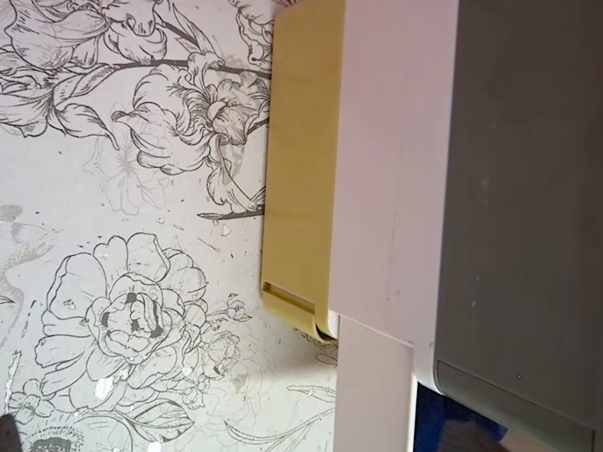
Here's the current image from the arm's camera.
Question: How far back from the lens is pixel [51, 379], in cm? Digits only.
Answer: 25.1

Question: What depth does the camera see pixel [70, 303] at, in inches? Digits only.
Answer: 9.9

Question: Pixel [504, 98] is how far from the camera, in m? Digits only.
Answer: 0.183

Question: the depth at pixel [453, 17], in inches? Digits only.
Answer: 7.9

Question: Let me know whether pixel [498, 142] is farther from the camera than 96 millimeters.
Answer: yes

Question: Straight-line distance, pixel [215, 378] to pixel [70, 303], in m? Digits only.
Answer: 0.114

